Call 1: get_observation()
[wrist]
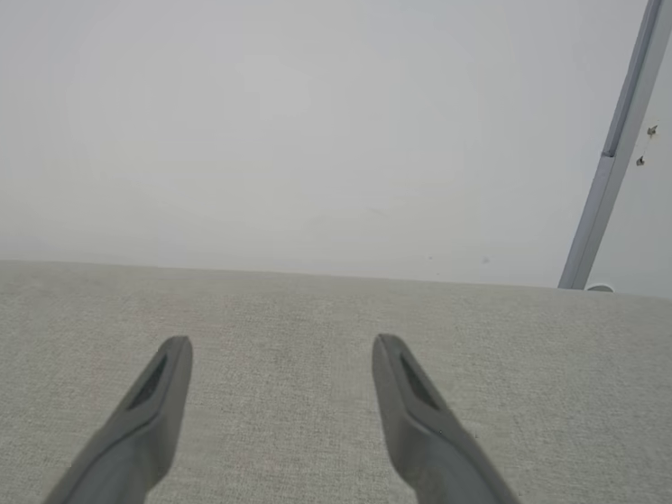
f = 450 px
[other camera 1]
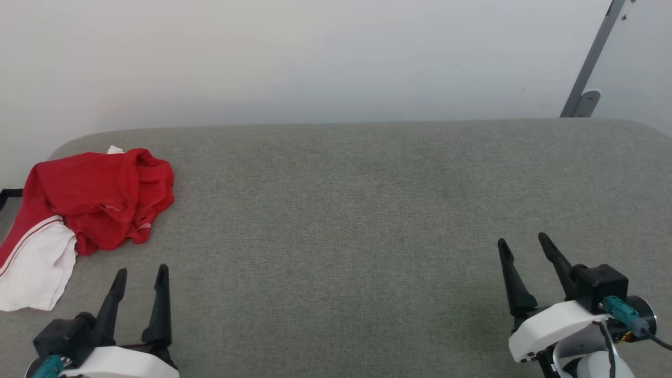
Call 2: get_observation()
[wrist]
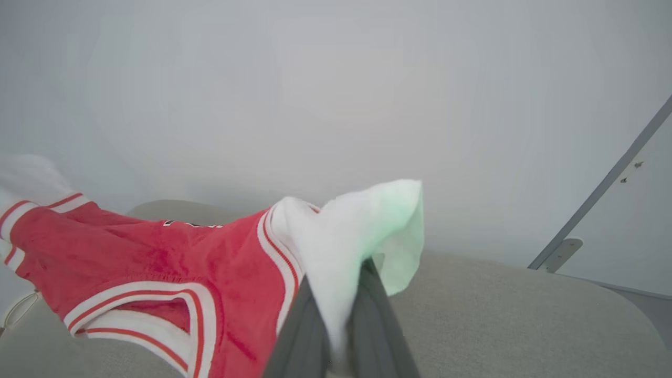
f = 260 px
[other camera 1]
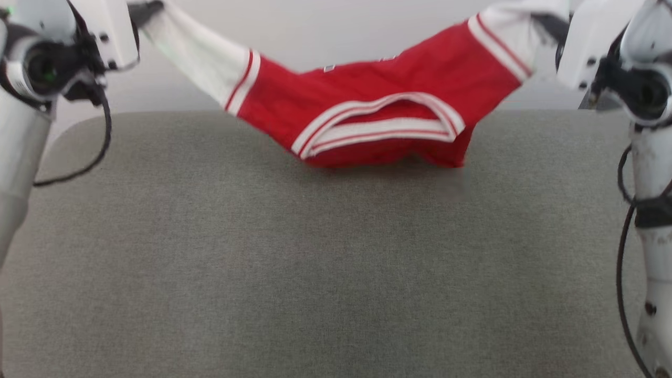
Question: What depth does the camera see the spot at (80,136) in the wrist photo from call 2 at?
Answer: around 80 cm

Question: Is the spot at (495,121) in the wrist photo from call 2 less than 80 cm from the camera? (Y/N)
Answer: Y

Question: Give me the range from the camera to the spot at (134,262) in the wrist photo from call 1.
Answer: around 65 cm

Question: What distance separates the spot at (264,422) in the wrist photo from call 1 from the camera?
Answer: around 27 cm

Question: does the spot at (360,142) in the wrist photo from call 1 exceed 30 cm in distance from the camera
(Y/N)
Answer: Y

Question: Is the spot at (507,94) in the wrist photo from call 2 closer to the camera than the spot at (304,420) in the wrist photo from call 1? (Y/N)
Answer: N

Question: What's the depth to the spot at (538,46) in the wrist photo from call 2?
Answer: around 34 cm

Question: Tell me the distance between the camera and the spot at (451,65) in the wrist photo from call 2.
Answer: around 38 cm

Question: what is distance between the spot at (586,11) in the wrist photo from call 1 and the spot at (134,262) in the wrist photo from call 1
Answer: around 64 cm

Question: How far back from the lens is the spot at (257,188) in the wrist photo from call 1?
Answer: around 60 cm

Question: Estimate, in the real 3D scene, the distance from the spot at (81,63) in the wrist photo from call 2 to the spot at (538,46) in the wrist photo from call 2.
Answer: around 92 cm

